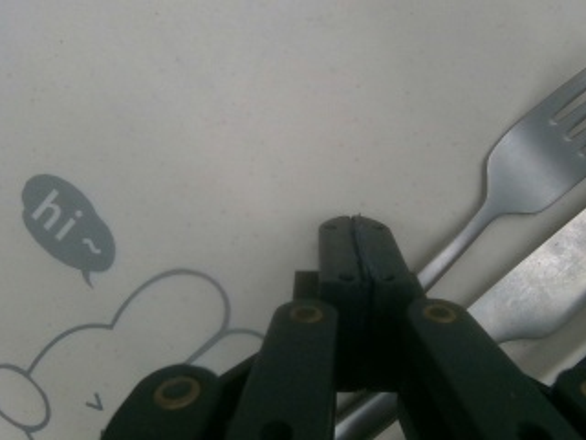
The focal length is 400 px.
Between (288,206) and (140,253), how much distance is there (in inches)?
1.72

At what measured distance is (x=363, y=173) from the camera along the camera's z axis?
0.110 m

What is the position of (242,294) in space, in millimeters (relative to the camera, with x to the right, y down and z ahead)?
(-14, 21, 112)

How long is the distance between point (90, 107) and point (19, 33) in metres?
0.028

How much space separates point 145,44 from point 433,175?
0.087m

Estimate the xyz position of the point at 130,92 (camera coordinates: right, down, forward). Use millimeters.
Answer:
(-45, -35, 112)

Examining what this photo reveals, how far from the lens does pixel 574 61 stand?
4.17 inches

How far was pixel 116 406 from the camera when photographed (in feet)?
0.377

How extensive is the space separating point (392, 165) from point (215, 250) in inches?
2.16

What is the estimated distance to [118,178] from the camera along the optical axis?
0.113 meters

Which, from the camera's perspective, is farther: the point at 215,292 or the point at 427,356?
the point at 215,292

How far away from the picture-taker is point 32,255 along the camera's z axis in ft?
0.376

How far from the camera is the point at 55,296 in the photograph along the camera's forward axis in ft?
0.376

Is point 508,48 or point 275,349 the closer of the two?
point 275,349

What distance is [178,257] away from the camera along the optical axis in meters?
0.113

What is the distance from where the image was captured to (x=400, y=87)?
0.108 meters

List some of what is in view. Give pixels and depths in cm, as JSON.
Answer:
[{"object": "fork", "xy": [511, 169], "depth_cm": 10.8}]
